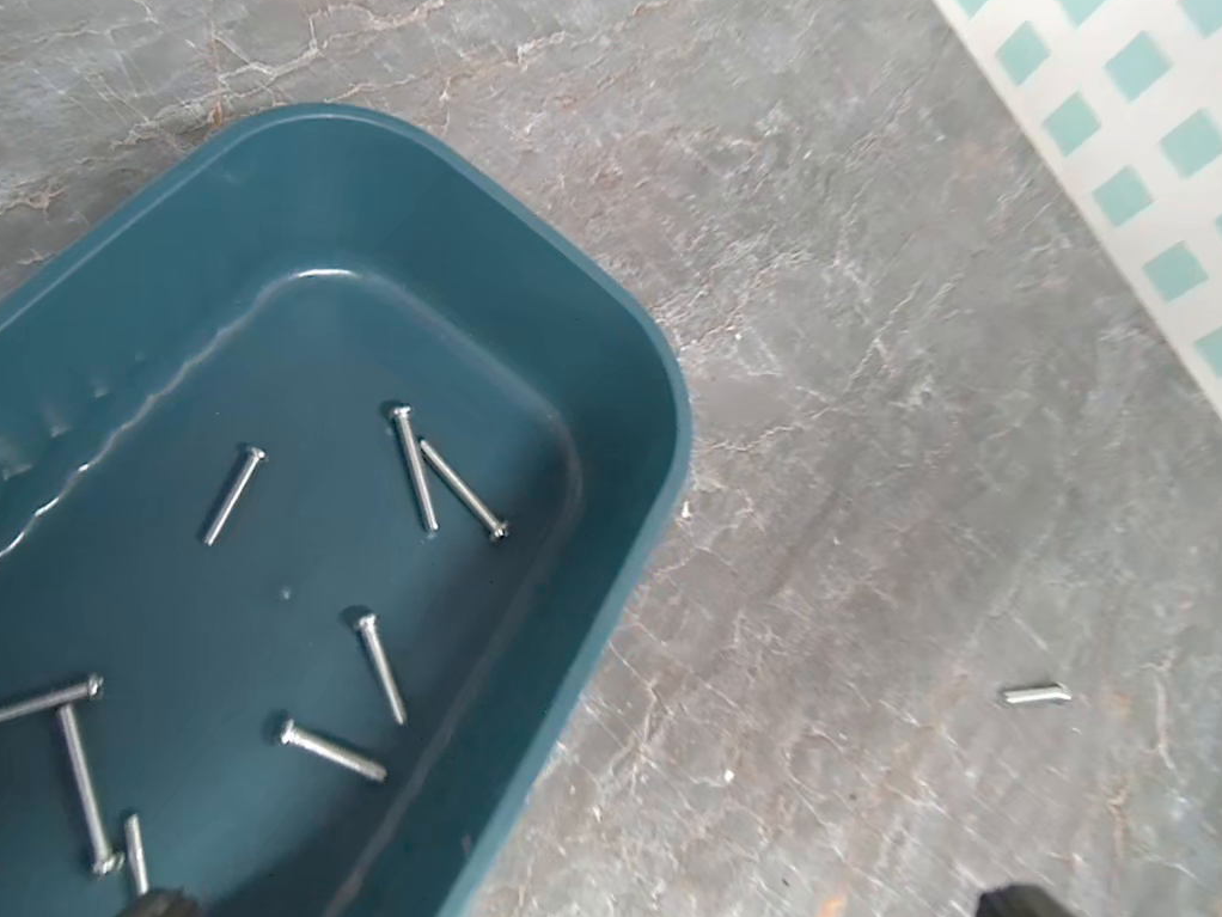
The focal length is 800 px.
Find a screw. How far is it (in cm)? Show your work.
Pixel: (402, 415)
Edges: (398, 404), (428, 532)
Size in pixels = √((428 − 398)² + (532 − 404)²) = 131 px
Real size ≈ 4.4 cm
Distance = focal length × real size ÷ size in pixels = 800 × 4.4 ÷ 131 = 26.9 cm
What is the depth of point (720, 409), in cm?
34.5
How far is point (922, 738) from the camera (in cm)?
32.5
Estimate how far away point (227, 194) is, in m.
0.235
